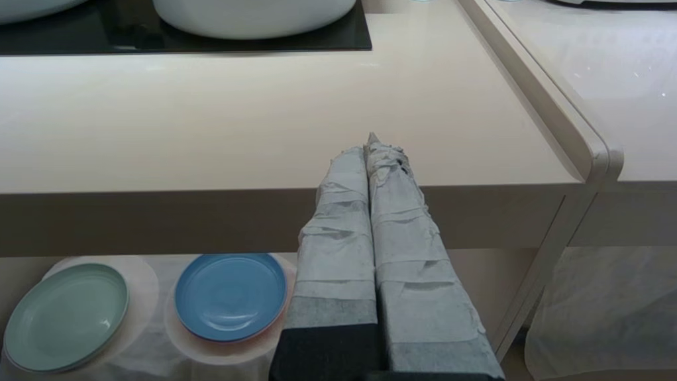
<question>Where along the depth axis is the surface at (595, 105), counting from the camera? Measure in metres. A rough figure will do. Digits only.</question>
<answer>0.47</answer>
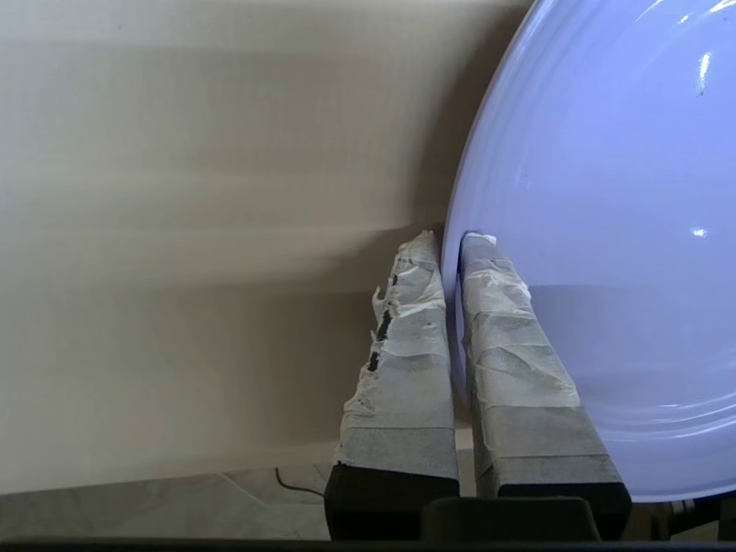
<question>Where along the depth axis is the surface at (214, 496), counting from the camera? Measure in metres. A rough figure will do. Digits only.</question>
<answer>1.48</answer>
